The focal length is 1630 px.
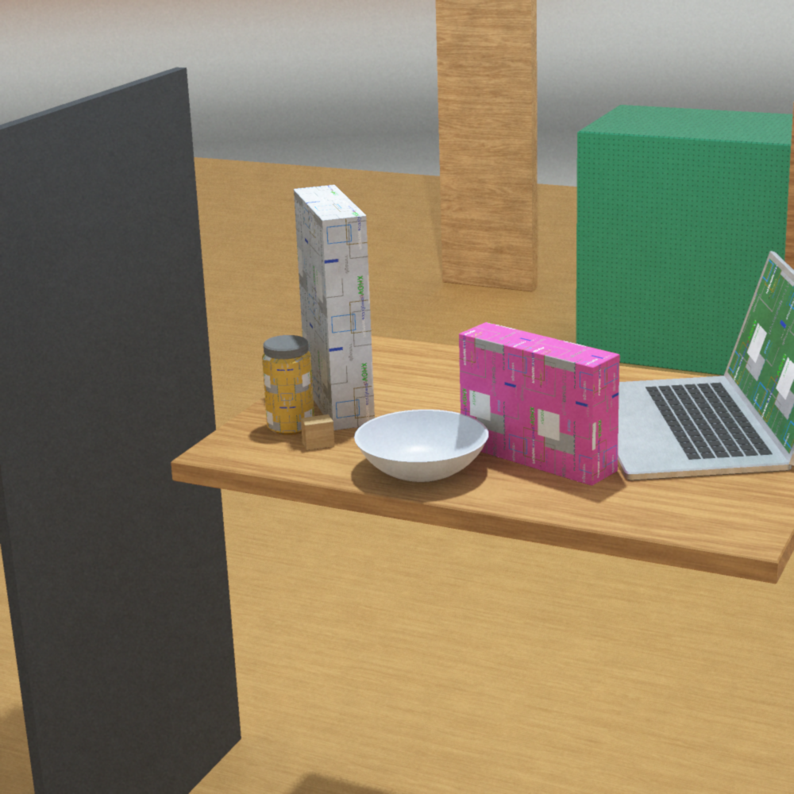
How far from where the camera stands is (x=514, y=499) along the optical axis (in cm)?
205.2

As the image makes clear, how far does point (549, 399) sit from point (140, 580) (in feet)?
3.054

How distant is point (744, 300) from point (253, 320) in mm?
1655

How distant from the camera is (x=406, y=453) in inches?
86.05

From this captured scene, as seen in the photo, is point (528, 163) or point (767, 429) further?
point (528, 163)

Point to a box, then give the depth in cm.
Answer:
(336, 303), 221.8 cm

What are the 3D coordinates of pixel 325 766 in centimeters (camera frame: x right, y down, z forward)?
(-13.3, 68.4, 301.2)

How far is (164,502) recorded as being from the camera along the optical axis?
2.747 meters

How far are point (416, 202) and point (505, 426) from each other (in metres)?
4.713

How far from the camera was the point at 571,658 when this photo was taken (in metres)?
3.339

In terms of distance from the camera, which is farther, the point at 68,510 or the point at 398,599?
the point at 398,599

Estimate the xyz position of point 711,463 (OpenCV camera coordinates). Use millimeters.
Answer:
(407, 86, 2106)

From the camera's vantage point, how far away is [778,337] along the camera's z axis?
222.7 cm

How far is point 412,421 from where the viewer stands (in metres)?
2.209

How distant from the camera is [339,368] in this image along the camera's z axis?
2.252 m

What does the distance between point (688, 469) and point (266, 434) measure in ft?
1.935

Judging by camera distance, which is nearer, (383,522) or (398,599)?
(398,599)

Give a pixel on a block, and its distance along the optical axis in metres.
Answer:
[317,432], 2.216 metres

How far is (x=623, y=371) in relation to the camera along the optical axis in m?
2.459
